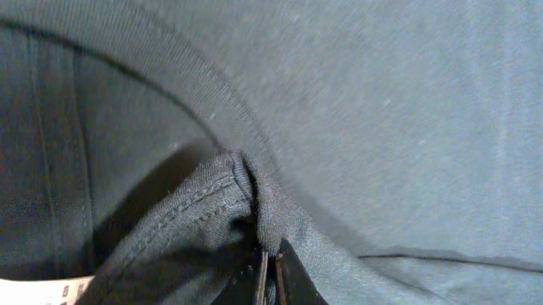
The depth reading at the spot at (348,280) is 5.5 in.
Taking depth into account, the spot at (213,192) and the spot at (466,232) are 7.6 in apart.
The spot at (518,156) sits 8.5 in from the camera.
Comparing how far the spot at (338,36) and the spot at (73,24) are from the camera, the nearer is the spot at (73,24).
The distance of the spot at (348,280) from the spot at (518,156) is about 7.3 in.
